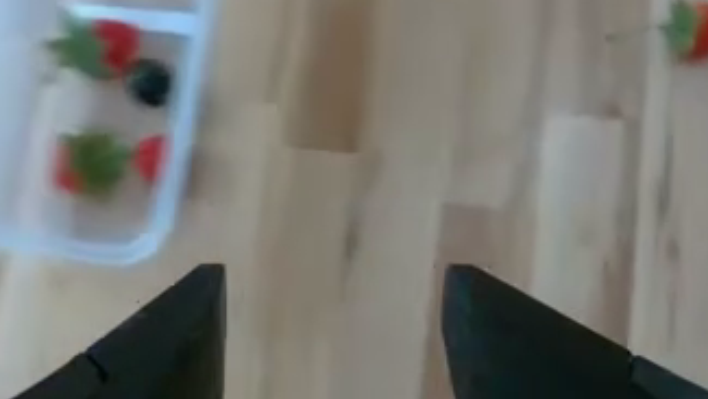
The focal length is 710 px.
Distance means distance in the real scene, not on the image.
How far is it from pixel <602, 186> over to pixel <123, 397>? They're about 0.310 metres apart.
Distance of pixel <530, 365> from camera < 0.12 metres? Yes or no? Yes.
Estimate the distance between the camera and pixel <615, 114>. It's about 0.348 metres away.
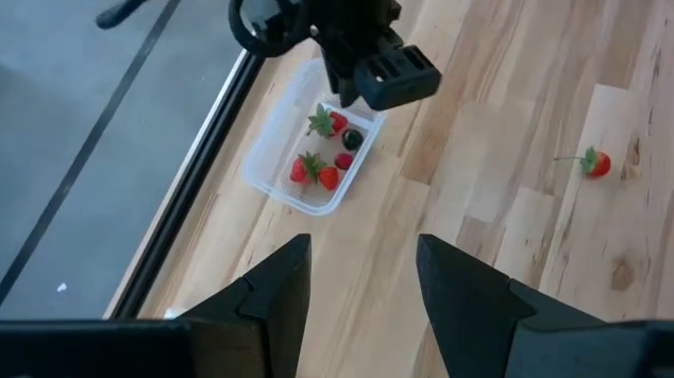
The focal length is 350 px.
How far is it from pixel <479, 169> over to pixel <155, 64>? They're about 1.878 metres apart.
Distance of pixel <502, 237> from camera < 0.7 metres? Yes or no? Yes.
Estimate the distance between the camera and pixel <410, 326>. It's about 0.344 metres away.
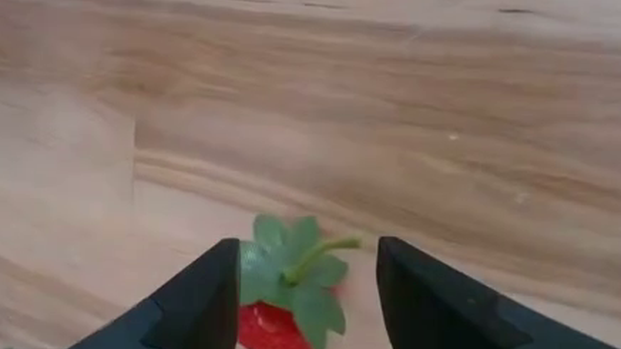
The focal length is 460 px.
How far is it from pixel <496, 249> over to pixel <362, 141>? They're about 0.043 metres apart.
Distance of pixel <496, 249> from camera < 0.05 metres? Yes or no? No.
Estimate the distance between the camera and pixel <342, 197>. It's about 0.132 metres away.
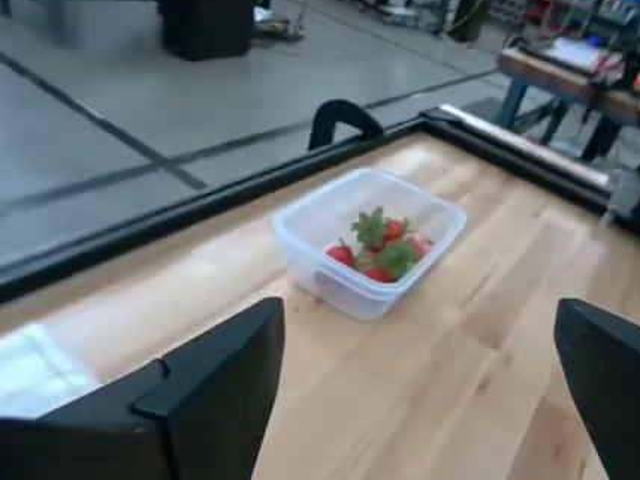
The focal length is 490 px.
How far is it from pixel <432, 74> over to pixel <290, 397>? They're about 4.830 metres apart.
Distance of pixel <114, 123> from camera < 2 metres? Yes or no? No.
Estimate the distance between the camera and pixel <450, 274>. It's about 0.461 metres away.
